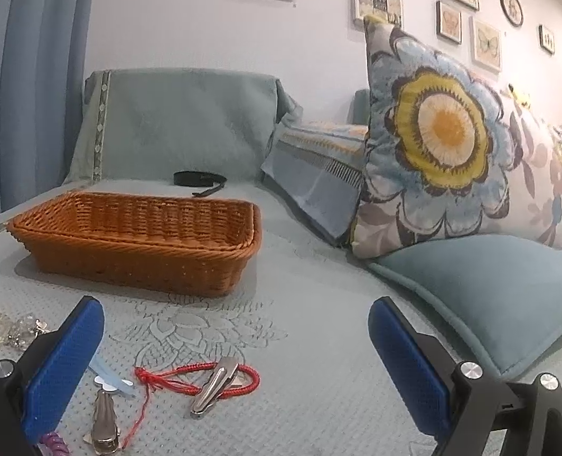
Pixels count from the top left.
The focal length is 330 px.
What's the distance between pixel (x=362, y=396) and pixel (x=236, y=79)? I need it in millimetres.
1202
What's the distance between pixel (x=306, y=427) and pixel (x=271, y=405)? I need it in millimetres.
29
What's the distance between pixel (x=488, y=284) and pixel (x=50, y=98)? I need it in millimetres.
1296
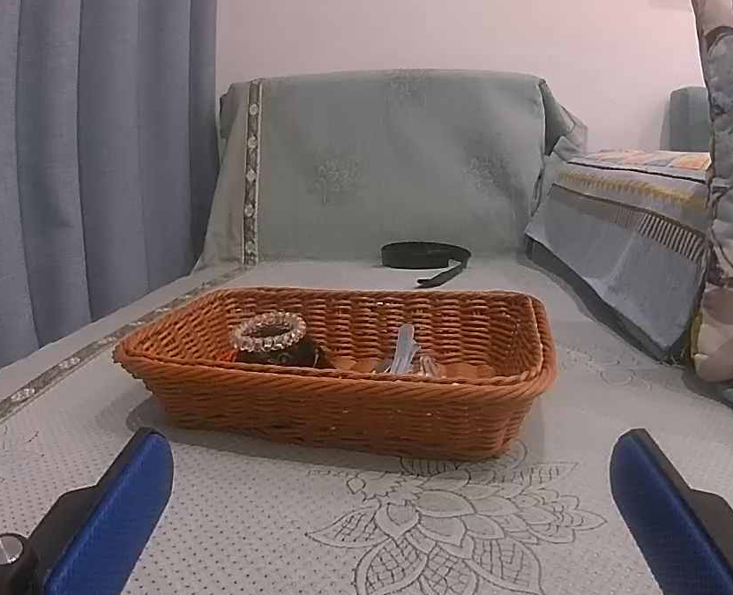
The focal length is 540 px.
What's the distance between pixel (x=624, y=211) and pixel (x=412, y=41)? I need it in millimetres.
856
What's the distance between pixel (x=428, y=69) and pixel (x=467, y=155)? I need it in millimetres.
243
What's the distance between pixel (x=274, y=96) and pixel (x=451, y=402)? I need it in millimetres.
1124
